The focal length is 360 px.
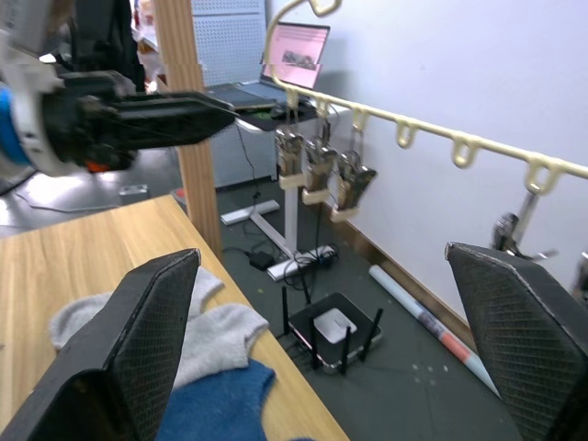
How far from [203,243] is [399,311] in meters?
0.85

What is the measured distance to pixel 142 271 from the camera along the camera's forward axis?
8.1 cm

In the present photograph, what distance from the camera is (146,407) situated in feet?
0.23

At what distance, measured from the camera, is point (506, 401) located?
77 millimetres

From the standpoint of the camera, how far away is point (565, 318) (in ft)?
0.21

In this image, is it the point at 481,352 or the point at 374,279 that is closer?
the point at 481,352

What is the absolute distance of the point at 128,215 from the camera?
586 millimetres

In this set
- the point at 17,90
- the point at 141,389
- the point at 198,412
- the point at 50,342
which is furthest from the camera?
the point at 50,342

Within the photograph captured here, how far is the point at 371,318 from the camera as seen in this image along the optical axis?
1139mm

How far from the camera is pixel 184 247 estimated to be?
51.2 cm

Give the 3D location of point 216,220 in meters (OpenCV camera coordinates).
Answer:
(-0.126, 0.000, 0.587)

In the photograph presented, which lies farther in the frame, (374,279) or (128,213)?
(374,279)

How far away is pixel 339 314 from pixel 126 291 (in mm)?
1085

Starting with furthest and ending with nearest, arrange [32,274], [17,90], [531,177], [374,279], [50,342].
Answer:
[374,279] → [32,274] → [50,342] → [17,90] → [531,177]

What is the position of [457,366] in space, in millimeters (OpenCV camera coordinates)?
(471, 418, 1014)

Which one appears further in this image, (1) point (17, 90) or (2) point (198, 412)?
(2) point (198, 412)

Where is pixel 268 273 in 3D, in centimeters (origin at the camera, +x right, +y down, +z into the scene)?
(-9.0, 19.7, 132.0)

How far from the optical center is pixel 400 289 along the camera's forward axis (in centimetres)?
120.0

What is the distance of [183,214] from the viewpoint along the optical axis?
1.920 ft

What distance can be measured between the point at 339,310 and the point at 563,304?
1.09 meters

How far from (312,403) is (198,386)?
0.10 meters

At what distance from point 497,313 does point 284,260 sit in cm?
129.5

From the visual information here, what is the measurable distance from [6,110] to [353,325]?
39.80 inches
